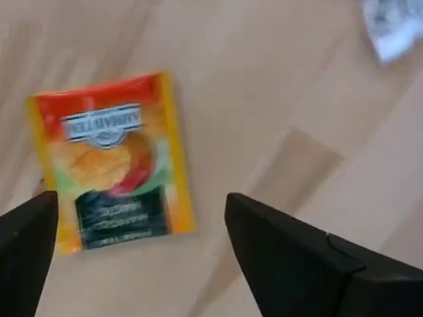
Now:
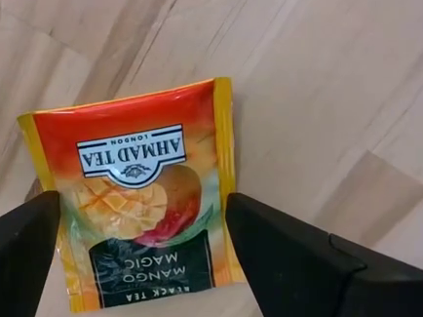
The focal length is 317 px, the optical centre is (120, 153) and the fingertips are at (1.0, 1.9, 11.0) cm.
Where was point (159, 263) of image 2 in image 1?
[127, 210]
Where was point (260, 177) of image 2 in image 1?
[203, 143]
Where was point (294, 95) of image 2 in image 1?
[232, 84]
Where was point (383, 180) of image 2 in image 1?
[305, 150]
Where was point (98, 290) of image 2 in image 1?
[82, 234]
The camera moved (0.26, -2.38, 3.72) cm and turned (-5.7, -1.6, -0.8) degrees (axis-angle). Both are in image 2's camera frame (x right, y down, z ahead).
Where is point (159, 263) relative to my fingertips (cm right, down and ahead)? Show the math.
In image 1: (127, 210)
Lens distortion: small
Without the rotation = (127, 210) rotated by (5.7, 1.6, 0.8) degrees = (135, 178)
Parallax in y = 178 − 263 = -85 px
Pixels from centre = 178 − 153 = 25 px
Depth = (focal length × move down − pixels from centre × move ahead) ÷ parallax = (317 × (-2.38) − 25 × 3.72) ÷ (-85) = (-754.46 − 93) ÷ (-85) = -847.46 ÷ (-85) = 10.0 cm
Right of the camera = (x − centre x) × depth ÷ focal length = (159 − 120) × 10.0 ÷ 317 = 1.2 cm
Down from the camera = (y − centre y) × depth ÷ focal length = (263 − 153) × 10.0 ÷ 317 = 3.5 cm
Offset = (right, down, depth) − fingertips = (1.2, 3.5, 10.0) − (1.0, 1.9, 11.0) = (0.2, 1.6, -1.0) cm
Is that point where the fingertips would close? maybe
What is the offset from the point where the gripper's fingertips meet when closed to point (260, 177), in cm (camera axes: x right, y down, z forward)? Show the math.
In image 1: (203, 143)
Lens distortion: small
Without the rotation = (203, 143) rotated by (5.7, 1.6, 0.8) degrees = (214, 112)
Parallax in y = 112 − 177 = -65 px
Pixels from centre = 112 − 153 = -41 px
Depth = (focal length × move down − pixels from centre × move ahead) ÷ parallax = (317 × (-2.38) − (-41) × 3.72) ÷ (-65) = (-754.46 − (-152.52)) ÷ (-65) = -601.94 ÷ (-65) = 9.3 cm
Right of the camera = (x − centre x) × depth ÷ focal length = (260 − 120) × 9.3 ÷ 317 = 4.1 cm
Down from the camera = (y − centre y) × depth ÷ focal length = (177 − 153) × 9.3 ÷ 317 = 0.7 cm
Offset = (right, down, depth) − fingertips = (4.1, 0.7, 9.3) − (1.0, 1.9, 11.0) = (3.1, -1.2, -1.7) cm
Is that point where the fingertips would close? maybe
